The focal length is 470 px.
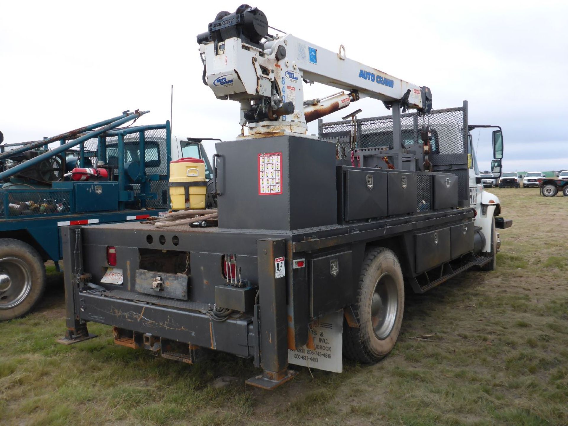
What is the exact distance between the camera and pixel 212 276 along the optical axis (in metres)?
3.35

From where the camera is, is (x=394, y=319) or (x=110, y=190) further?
(x=110, y=190)

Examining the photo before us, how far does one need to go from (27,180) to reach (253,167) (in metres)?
4.79

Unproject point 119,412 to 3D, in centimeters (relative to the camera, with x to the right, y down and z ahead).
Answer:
(-110, 134, 317)

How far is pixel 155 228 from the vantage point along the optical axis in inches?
146

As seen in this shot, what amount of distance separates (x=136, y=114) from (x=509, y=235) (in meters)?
9.87

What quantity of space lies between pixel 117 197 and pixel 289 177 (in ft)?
13.8

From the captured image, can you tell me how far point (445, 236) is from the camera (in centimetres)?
547

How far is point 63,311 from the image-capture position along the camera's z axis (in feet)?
18.9

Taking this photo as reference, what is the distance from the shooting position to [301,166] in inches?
128

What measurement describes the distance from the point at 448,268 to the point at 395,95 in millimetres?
2369

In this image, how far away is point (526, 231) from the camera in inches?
520

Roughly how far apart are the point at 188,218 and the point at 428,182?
2745 mm

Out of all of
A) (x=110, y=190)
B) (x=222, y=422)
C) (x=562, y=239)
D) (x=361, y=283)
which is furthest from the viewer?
(x=562, y=239)

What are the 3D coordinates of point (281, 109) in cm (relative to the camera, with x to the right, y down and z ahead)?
(-2, -88, 403)

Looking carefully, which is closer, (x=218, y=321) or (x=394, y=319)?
(x=218, y=321)

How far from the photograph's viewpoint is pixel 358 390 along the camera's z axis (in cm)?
352

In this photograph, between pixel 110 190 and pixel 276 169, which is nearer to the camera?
pixel 276 169

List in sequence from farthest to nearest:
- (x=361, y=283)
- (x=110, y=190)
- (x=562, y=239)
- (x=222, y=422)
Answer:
(x=562, y=239), (x=110, y=190), (x=361, y=283), (x=222, y=422)

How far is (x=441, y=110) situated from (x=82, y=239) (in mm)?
5462

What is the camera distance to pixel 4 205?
541 cm

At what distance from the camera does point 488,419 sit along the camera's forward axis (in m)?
3.10

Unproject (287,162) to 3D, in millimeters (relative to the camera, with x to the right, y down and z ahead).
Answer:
(23, -334, 3141)
